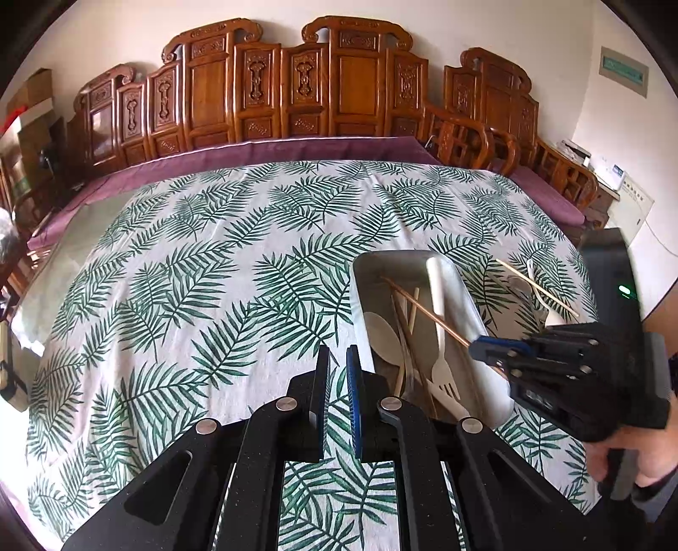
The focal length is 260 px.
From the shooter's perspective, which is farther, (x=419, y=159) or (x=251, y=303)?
(x=419, y=159)

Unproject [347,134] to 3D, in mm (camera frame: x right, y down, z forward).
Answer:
(40, -725, 1081)

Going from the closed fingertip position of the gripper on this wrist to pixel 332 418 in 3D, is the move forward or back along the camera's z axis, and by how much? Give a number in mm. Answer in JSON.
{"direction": "forward", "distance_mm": 88}

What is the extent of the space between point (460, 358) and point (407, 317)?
79 mm

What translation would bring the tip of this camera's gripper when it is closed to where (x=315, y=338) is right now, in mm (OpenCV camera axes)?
(-25, 19, 142)

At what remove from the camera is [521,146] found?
1.11 metres

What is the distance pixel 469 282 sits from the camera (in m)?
0.34

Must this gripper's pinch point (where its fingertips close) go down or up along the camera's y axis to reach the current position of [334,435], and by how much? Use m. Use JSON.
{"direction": "down", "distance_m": 0.097}

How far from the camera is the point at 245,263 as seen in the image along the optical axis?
0.34 m

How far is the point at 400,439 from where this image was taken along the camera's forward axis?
2.52 inches

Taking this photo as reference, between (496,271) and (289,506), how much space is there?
412 millimetres

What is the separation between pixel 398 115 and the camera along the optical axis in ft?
3.39

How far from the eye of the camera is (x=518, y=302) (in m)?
0.32

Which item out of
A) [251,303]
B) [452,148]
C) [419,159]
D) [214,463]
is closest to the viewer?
[214,463]

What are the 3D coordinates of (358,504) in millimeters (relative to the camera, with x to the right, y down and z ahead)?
(17, 183, 165)

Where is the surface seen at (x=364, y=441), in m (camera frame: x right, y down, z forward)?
(0.008, 0.045, 0.067)

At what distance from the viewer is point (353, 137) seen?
103.2cm

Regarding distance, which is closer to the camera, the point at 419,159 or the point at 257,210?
the point at 257,210

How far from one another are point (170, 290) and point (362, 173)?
1.485 ft

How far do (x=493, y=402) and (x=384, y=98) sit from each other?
1.27 m

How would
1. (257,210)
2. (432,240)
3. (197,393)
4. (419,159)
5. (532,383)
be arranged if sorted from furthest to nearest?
(419,159)
(257,210)
(432,240)
(197,393)
(532,383)

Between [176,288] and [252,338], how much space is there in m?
0.14

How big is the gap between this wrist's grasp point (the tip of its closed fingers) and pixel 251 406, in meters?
0.14

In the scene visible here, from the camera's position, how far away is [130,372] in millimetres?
219

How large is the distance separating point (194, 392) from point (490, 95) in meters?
1.69

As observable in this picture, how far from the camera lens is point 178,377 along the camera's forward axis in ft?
0.75
